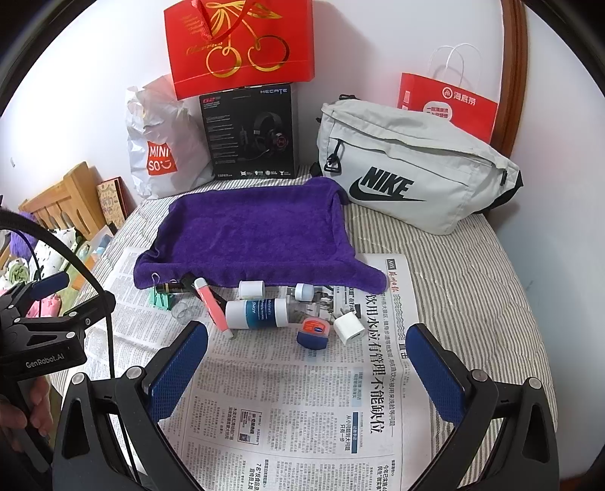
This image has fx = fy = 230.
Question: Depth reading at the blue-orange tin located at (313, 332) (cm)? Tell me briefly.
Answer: It's about 25.8 cm away.

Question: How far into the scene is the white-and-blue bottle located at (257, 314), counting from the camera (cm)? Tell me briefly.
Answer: I'd estimate 26.1 cm.

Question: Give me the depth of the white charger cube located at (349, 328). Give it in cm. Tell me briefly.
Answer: Roughly 25.6 cm.

